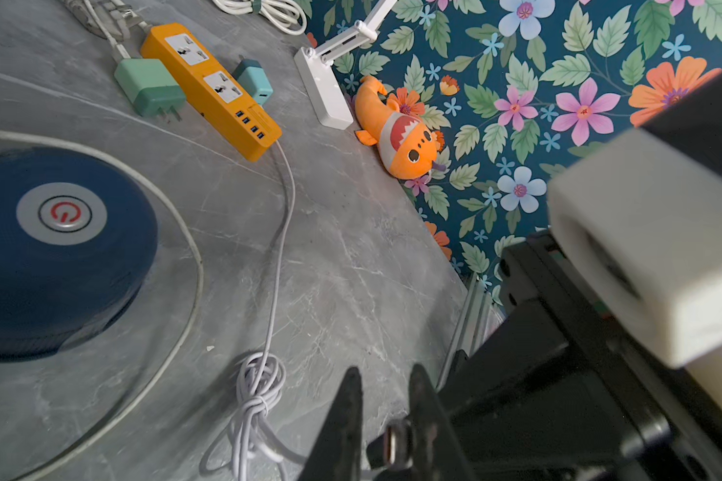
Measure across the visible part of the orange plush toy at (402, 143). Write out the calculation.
Real size: about 19.6 cm
Edges: (355, 97), (429, 170)
Size in the image = sqrt((429 - 355)^2 + (170 - 97)^2) = 104 px
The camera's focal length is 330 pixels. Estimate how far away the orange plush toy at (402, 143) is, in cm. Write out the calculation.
Distance from the camera = focal length * real size / size in the image = 330 * 19.6 / 104 = 62.2 cm
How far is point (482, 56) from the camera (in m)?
0.610
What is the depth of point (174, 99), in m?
0.329
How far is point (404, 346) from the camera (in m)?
0.448
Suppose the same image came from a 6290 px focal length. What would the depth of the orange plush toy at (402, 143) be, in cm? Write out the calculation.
Distance from the camera = focal length * real size / size in the image = 6290 * 19.6 / 104 = 1185.4 cm
